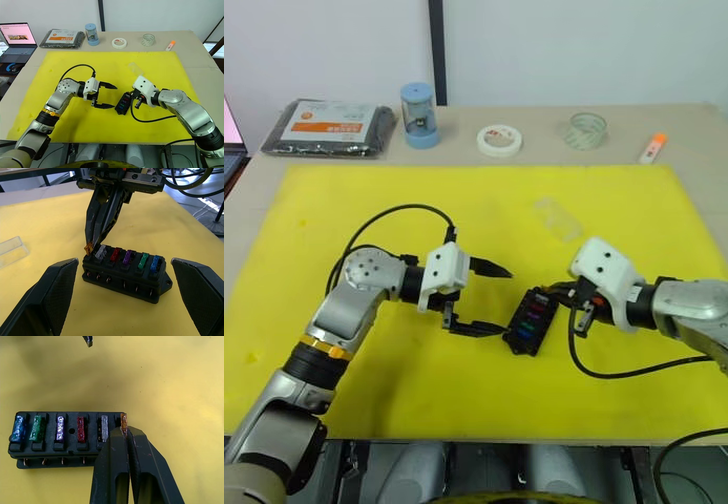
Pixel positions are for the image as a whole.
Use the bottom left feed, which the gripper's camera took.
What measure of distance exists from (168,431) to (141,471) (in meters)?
0.099

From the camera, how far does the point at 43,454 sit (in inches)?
4.05

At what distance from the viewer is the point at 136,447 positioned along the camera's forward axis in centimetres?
7.1

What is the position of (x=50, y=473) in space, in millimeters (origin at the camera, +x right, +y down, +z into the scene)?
(-54, 48, 122)

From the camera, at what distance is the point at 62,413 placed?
114mm

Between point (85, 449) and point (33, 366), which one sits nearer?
point (85, 449)

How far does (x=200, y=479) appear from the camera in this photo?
131mm

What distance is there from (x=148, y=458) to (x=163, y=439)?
0.278ft

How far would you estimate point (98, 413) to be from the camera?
0.380 feet

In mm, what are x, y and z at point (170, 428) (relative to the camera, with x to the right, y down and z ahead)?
(63, 10, 148)

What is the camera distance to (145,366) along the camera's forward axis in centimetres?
17.5

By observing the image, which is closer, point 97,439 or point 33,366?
point 97,439

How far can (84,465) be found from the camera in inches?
4.64

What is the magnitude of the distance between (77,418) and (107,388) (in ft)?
0.203

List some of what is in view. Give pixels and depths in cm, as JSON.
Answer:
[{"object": "brown fuse", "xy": [124, 420], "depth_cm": 10.9}]

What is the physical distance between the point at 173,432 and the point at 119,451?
100 millimetres

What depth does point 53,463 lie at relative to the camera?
11.6 centimetres

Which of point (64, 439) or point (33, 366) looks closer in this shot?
point (64, 439)
